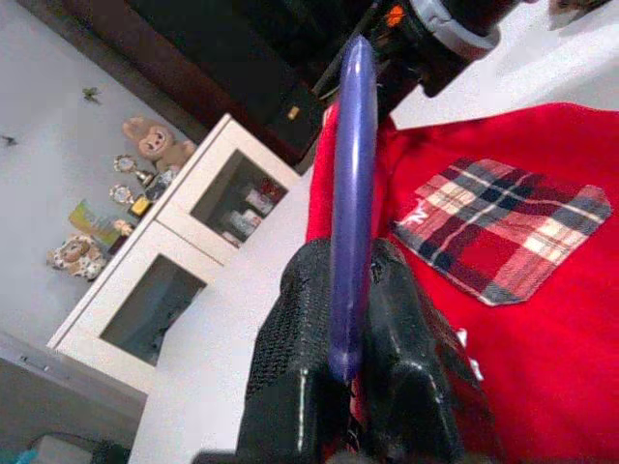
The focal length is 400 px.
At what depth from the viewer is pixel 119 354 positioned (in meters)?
0.94

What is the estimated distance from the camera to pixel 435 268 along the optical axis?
0.24 m

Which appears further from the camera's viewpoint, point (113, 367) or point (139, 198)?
point (139, 198)

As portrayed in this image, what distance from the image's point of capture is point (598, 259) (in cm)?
19.1

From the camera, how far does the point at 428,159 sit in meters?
0.30

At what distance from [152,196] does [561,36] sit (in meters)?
0.97

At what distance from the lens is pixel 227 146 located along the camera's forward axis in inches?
43.85

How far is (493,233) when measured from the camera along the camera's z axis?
23.4 cm

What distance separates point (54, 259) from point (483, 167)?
129.1 centimetres

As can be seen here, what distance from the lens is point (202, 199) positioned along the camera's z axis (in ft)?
3.52

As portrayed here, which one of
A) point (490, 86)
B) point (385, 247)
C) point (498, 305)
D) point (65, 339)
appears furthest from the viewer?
point (65, 339)

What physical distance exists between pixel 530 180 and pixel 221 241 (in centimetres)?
92.1

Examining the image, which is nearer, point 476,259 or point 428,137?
point 476,259

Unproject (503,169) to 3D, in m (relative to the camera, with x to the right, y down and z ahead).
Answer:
(0.128, -0.043, 0.260)

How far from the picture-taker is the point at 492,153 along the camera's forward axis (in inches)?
10.66

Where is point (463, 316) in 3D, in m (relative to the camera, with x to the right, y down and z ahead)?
(0.085, 0.047, 0.219)

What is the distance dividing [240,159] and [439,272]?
0.97 meters
